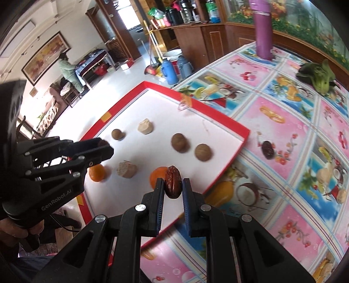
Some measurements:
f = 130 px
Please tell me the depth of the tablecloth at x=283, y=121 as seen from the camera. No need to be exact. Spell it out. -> eighteen centimetres
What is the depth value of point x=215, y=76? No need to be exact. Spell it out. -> twenty-eight centimetres
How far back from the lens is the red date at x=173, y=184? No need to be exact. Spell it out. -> twelve centimetres
